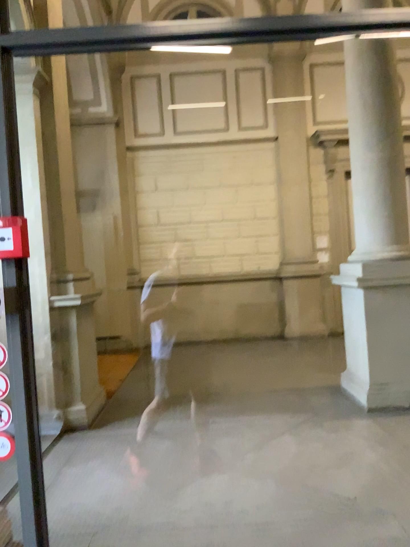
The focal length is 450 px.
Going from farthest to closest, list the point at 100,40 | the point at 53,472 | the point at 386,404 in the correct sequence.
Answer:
the point at 386,404 > the point at 53,472 > the point at 100,40

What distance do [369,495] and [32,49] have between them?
3.02 meters

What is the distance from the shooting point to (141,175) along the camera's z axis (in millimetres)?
1576

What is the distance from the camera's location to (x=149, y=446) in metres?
3.90

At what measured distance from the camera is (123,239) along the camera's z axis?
160 cm

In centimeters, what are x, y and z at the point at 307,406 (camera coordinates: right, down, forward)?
(100, 132, 449)

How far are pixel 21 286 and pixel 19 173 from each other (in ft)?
1.27

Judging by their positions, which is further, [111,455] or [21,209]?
[111,455]

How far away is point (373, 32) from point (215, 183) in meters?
0.75

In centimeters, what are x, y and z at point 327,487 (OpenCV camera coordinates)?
(80, 142, 300)

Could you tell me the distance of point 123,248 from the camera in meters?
1.61

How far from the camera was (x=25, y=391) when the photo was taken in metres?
1.55

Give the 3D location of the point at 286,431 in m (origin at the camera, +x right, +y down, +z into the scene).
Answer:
(0.70, 1.39, 3.95)

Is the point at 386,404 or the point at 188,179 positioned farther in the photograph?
the point at 386,404

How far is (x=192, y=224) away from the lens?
5.18 ft

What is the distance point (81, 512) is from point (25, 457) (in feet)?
5.46

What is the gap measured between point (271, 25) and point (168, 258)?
87cm

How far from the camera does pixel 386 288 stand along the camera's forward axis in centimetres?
444

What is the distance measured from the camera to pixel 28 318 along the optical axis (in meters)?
1.58

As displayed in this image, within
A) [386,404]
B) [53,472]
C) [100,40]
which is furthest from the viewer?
[386,404]

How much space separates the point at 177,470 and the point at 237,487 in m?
0.54

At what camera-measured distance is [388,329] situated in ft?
14.7

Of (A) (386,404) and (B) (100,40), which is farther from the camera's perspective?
(A) (386,404)
